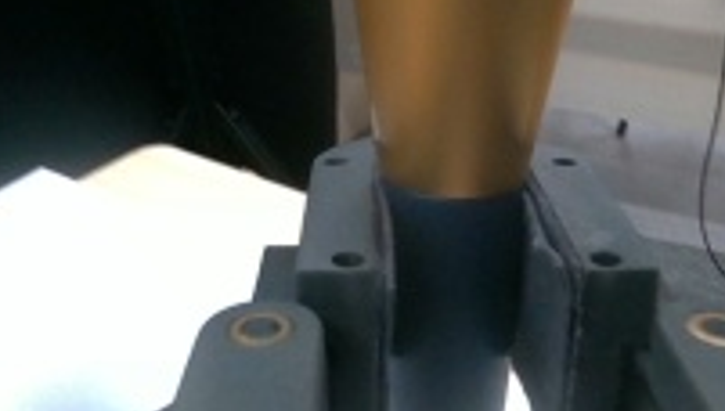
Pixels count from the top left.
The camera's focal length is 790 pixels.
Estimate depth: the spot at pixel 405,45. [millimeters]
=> Roughly 73 millimeters
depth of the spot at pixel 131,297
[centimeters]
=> Roughly 46.0 centimeters
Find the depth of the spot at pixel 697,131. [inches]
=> Roughly 55.4 inches
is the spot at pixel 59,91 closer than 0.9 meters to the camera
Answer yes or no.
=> No
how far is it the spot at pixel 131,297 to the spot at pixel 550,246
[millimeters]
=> Roughly 412 millimeters
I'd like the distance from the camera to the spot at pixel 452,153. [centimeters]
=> Roughly 7.8 centimeters
